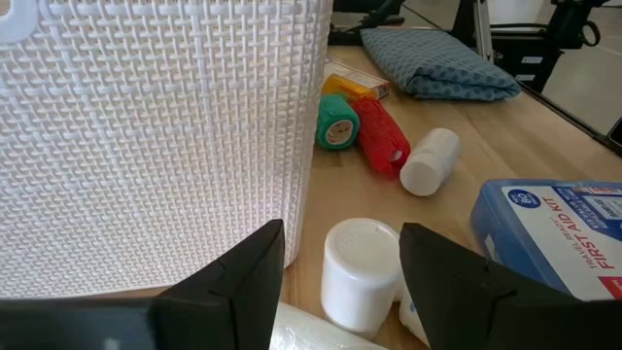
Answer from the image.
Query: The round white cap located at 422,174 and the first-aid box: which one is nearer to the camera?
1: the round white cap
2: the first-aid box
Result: 2
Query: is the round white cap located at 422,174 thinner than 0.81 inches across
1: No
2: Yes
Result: 1
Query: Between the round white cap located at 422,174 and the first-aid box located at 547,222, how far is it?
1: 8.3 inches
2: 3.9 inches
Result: 2
